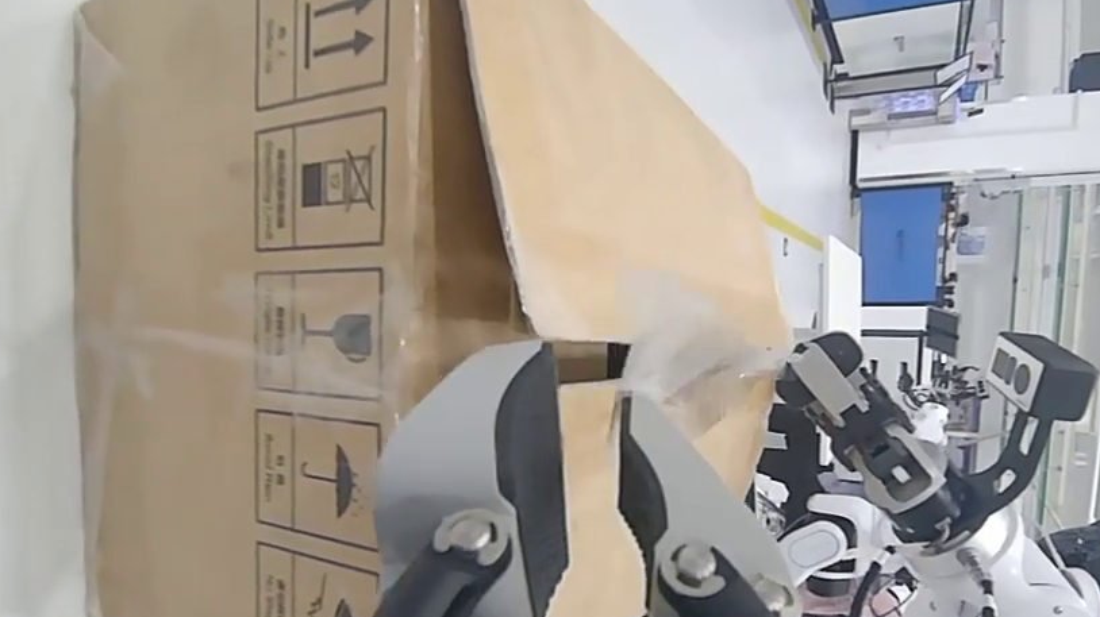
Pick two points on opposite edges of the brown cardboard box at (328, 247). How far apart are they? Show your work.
Physical span ~ 23.3 cm
Opposite edges: (83, 419), (622, 42)
Span in the image = sqrt((622 - 83)**2 + (419 - 42)**2) = 658 px
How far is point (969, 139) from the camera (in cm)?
637.3
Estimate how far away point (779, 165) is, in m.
3.91
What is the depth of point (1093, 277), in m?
7.77
